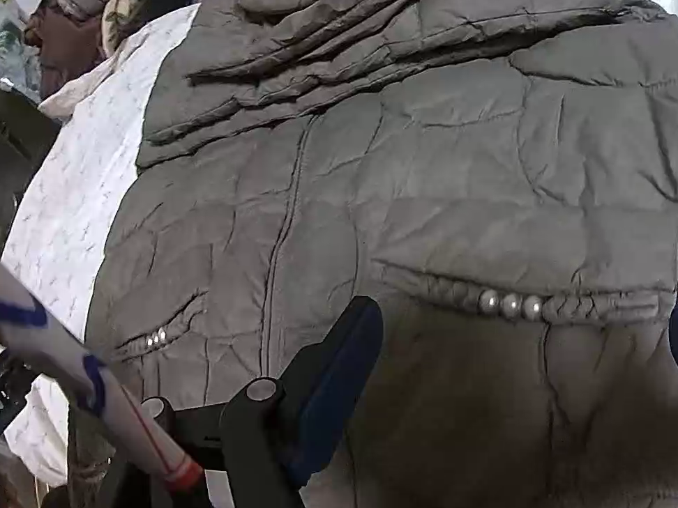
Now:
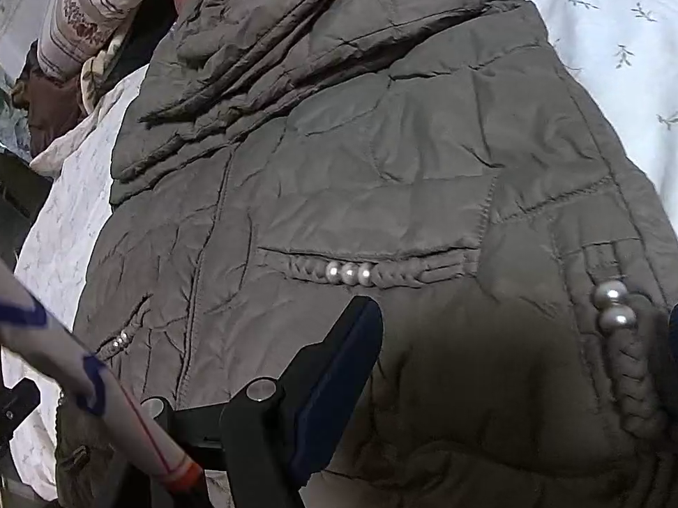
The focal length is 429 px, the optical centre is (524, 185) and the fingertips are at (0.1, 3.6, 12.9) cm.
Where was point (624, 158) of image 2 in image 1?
out of view
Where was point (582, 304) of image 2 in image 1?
out of view
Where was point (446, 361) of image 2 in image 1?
[646, 408]
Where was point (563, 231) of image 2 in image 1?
out of view
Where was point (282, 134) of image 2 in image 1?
[379, 116]
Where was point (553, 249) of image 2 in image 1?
out of view
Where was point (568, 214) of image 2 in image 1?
out of view
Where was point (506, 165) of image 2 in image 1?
out of view
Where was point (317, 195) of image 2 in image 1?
[456, 205]
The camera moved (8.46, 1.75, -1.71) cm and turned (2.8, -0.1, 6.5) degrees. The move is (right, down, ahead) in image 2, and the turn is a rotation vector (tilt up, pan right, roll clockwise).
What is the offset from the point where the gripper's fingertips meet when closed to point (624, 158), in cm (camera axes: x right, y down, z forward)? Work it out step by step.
Match in image 1: out of view, so can't triangulate
Depth by eye ≈ 17.2 cm
Right of the camera = (x − centre x) × depth ÷ focal length = (624 − 524) × 17.2 ÷ 429 = 4.0 cm
Down from the camera = (y − centre y) × depth ÷ focal length = (158 − 185) × 17.2 ÷ 429 = -1.1 cm
From the fingertips = (right, down, depth) − fingertips = (4.0, -1.1, 17.2) − (0.1, 3.6, 12.9) = (3.9, -4.7, 4.3) cm
Would closing now pinch that exact spot? no
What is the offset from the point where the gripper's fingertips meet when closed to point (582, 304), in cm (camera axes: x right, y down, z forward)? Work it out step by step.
Match in image 1: out of view, so can't triangulate
Depth by eye ≈ 14.0 cm
Right of the camera ≈ 2.0 cm
Down from the camera ≈ 4.0 cm
From the fingertips = (right, down, depth) − fingertips = (2.0, 4.0, 14.0) − (0.1, 3.6, 12.9) = (1.9, 0.4, 1.1) cm
Would closing now pinch that exact spot? maybe
